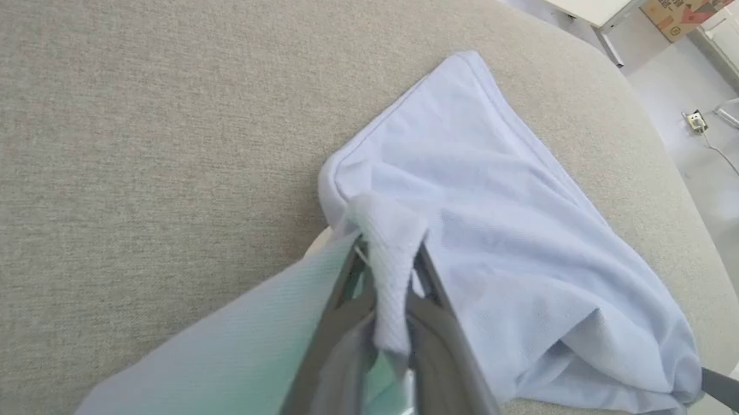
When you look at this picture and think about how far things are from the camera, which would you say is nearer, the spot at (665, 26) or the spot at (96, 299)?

The spot at (96, 299).

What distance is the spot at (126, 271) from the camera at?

171 millimetres.

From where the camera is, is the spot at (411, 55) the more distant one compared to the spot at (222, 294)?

Yes.

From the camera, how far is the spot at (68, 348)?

152 millimetres.

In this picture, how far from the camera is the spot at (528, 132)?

359 millimetres.

